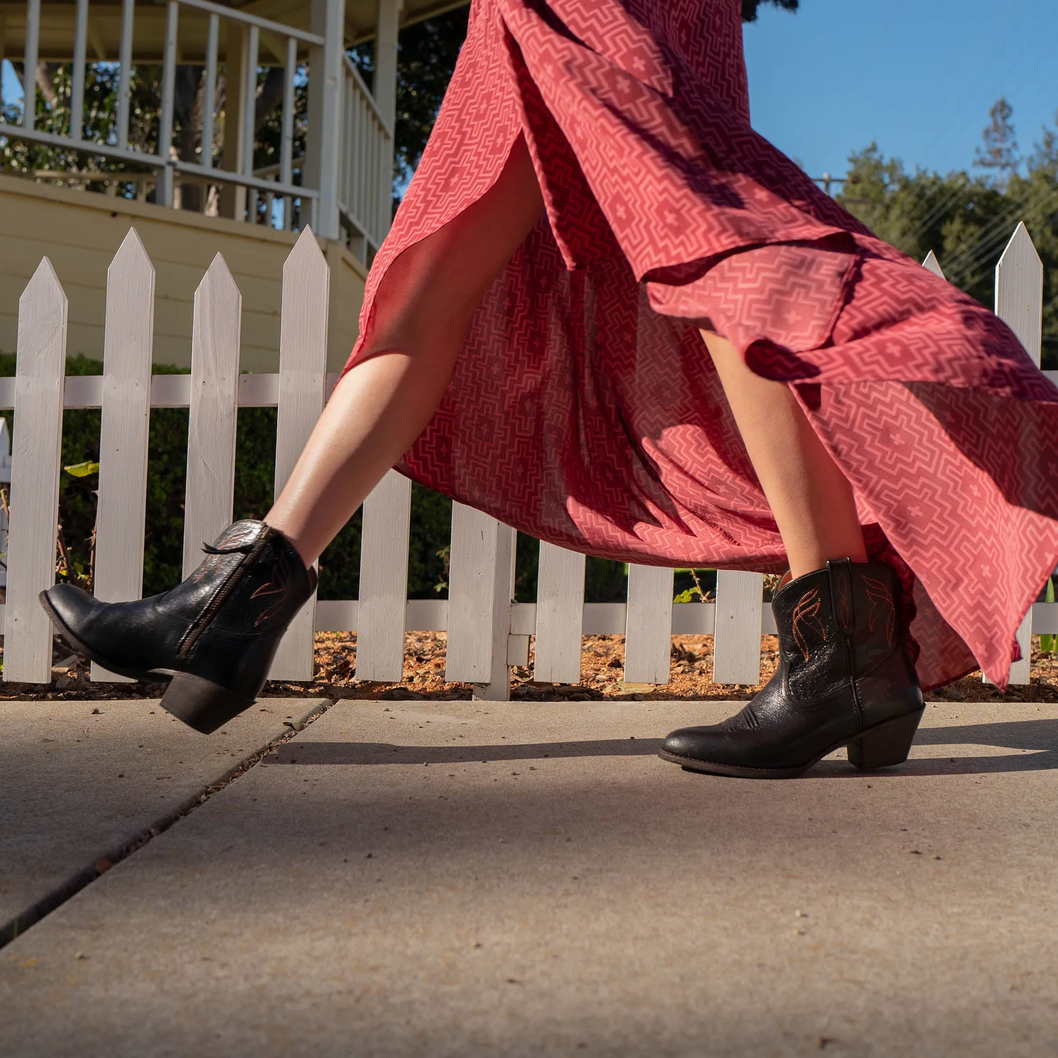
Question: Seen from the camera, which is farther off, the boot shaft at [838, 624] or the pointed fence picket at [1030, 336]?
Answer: The pointed fence picket

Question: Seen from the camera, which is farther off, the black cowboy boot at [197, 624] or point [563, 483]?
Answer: Point [563, 483]

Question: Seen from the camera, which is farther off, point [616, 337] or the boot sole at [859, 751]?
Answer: Point [616, 337]

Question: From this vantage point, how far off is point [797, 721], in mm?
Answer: 1659 mm

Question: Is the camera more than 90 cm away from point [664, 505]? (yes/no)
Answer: Yes

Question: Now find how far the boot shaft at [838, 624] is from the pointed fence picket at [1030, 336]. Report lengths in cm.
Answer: 86.2 cm

